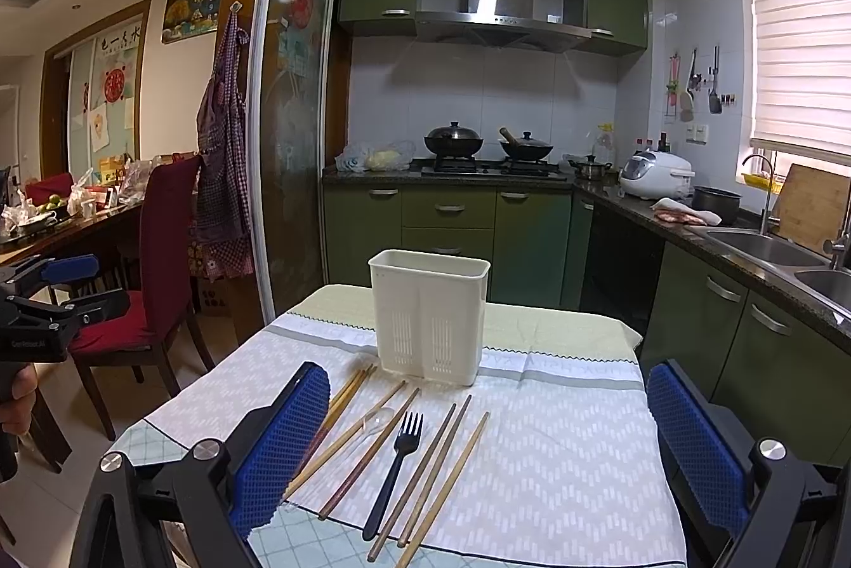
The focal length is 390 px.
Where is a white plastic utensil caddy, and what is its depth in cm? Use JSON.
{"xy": [428, 297], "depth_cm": 45.7}
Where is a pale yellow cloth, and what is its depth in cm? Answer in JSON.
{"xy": [509, 326], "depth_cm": 65.8}
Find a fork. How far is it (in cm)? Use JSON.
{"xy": [407, 440], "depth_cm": 38.9}
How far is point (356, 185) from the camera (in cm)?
184.7
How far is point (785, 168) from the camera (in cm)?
118.5
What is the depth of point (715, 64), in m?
1.468
